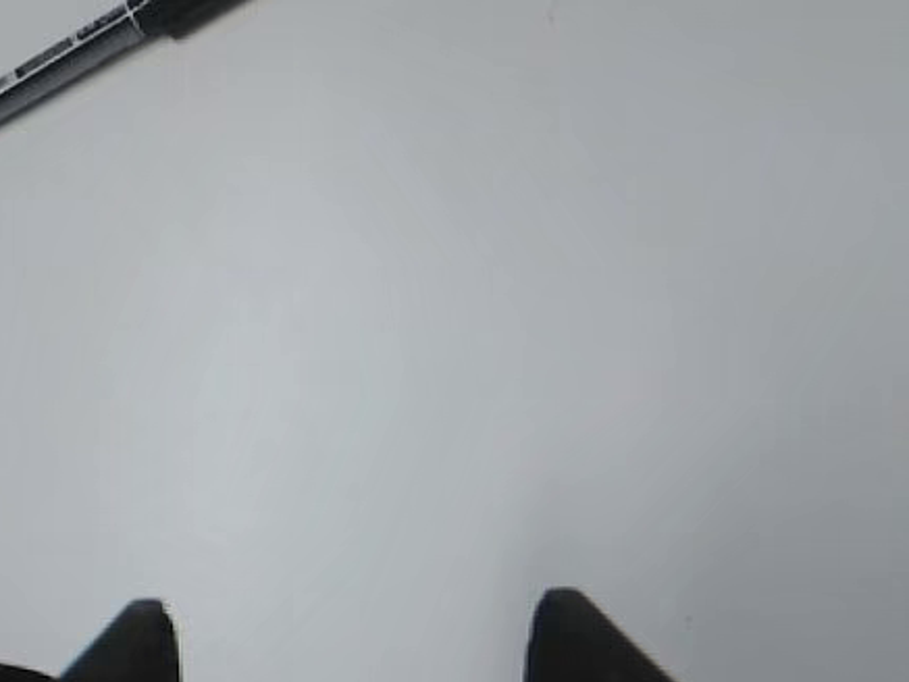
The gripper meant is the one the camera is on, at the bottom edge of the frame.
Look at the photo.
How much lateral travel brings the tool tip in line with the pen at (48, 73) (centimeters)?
Centering the tool tip on the pen at (48, 73) calls for a sideways translation of 8.1 cm left.
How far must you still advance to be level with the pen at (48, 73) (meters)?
Looking down the gripper's axis, the fingertips are behind the pen at (48, 73) by 0.208 m.
